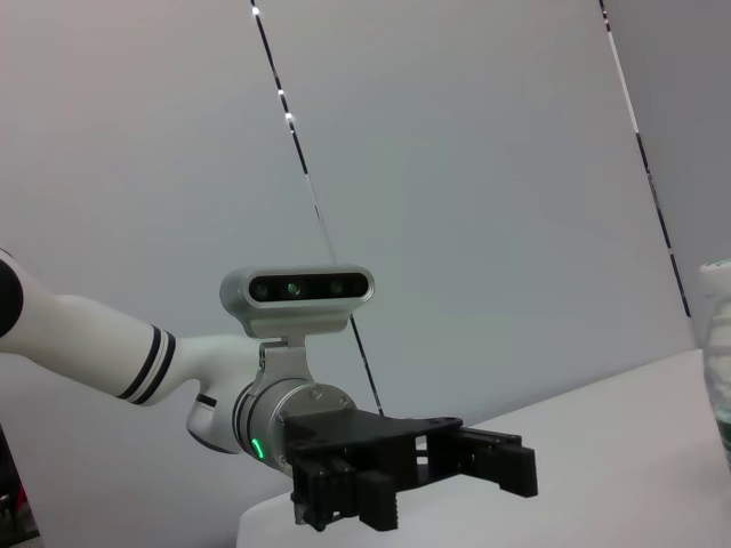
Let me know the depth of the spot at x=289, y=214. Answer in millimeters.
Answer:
819
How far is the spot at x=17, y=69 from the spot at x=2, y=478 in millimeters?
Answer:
632
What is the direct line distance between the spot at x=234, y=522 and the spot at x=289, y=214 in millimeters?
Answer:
362
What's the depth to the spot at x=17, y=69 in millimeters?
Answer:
772
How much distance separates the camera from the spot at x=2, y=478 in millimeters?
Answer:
1059
